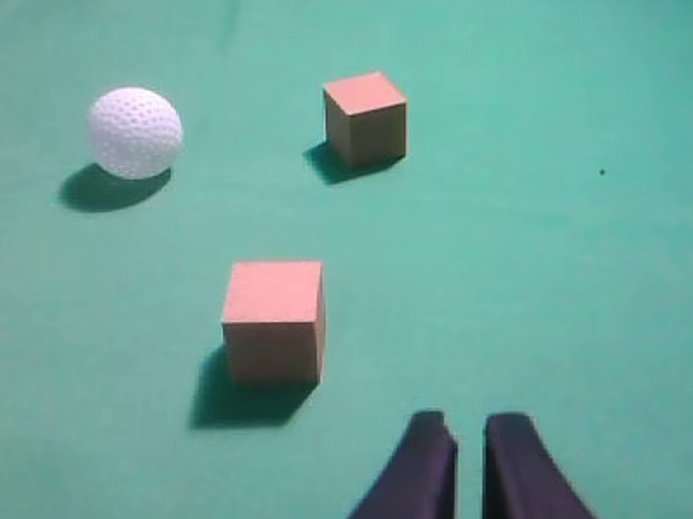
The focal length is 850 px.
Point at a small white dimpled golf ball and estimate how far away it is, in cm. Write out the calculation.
Position in the image: (133, 122)
Edges: (135, 87), (135, 178)
Span in pixels = 178 - 87 = 91 px
Real span ≈ 3.9 cm
Distance from the camera = focal length · real span / span in pixels = 850 · 3.9 / 91 = 36.4 cm
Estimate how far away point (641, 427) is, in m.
0.284
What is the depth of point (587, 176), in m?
0.397
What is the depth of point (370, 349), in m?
0.304
